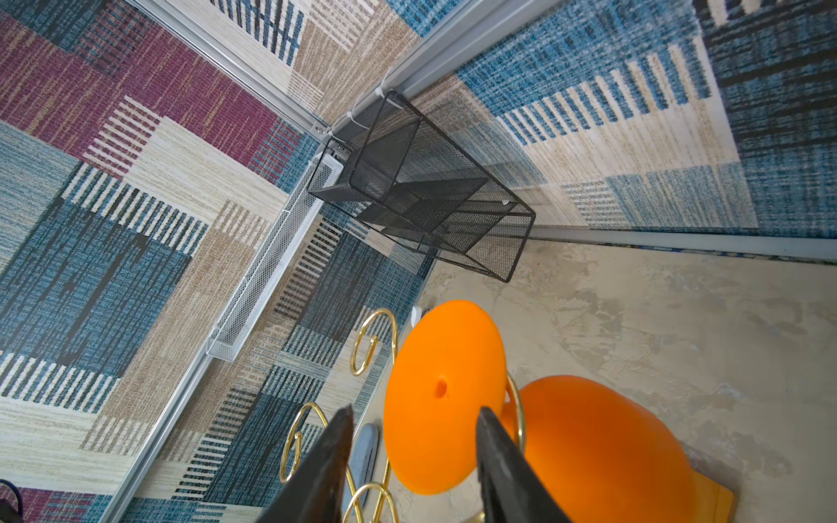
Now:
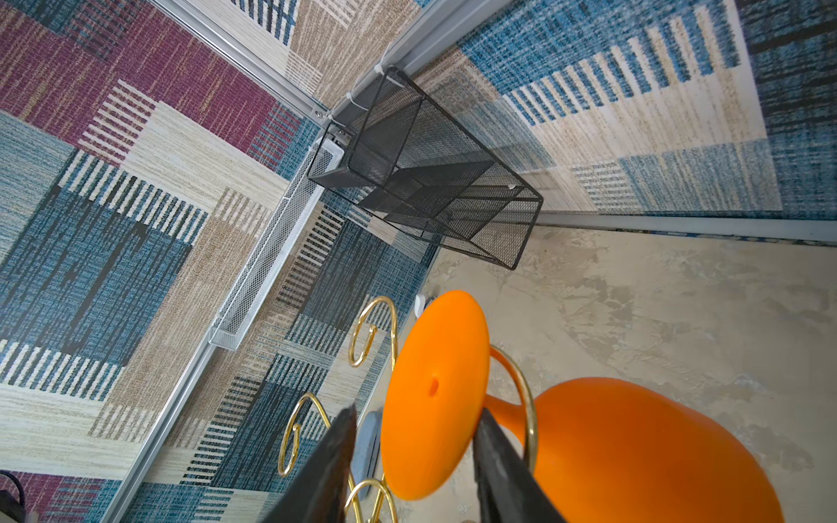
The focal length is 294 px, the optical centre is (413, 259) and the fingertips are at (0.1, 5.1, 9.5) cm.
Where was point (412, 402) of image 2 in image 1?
[418, 403]
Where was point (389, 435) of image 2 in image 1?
[393, 436]
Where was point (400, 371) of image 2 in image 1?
[404, 374]
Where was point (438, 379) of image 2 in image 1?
[446, 381]
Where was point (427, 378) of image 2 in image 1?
[434, 380]
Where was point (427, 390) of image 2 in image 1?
[434, 392]
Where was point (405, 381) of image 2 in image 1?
[410, 383]
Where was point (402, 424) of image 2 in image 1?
[405, 428]
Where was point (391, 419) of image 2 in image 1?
[395, 421]
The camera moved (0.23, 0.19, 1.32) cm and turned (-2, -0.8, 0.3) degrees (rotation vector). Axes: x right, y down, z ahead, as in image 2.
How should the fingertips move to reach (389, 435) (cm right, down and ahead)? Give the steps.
Same point in image 1: (393, 436)
Lens distortion: small, but non-square pixels can throw off triangulation
Estimated depth ≈ 12.9 cm
Right of the camera ≈ -1.1 cm
Down from the camera ≈ 7.2 cm
Offset = (right, down, depth) - fingertips = (-1.1, 7.2, 12.9) - (0.1, 5.1, 9.5) = (-1.2, 2.1, 3.4) cm
Is that point where the fingertips would close? no
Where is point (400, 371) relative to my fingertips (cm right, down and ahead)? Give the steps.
Same point in image 1: (404, 374)
Lens distortion: small
Without the rotation = (404, 374) rotated by (2, 0.8, -0.3) degrees = (409, 362)
Parallax in x = 409 - 400 = 9 px, too small to triangulate
Estimated depth ≈ 14.9 cm
Right of the camera ≈ -0.7 cm
Down from the camera ≈ 5.3 cm
Offset = (right, down, depth) - fingertips = (-0.7, 5.3, 14.9) - (0.1, 5.1, 9.5) = (-0.8, 0.2, 5.4) cm
Is that point where the fingertips would close? no
